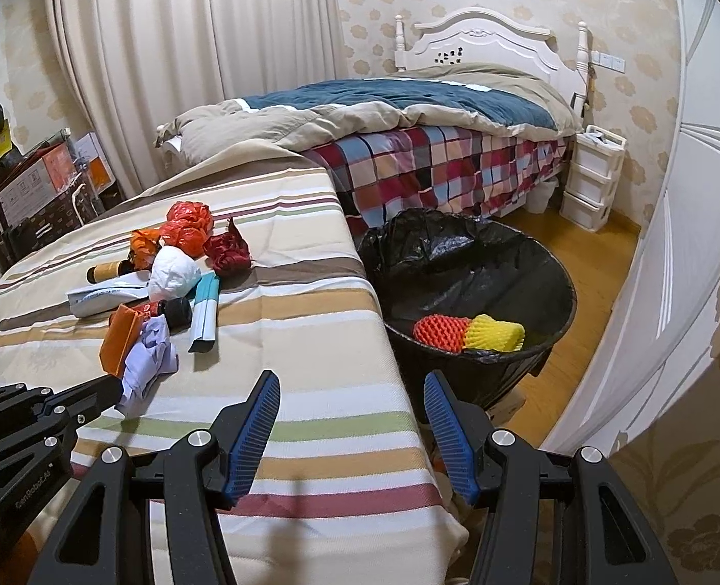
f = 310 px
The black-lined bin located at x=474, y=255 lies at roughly 44.0 centimetres from the camera.
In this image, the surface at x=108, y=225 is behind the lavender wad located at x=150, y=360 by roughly 22.5 centimetres.
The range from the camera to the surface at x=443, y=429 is 9.2 centimetres.
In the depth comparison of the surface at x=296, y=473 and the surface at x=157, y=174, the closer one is the surface at x=296, y=473.
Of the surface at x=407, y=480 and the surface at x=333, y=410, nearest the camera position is the surface at x=407, y=480.
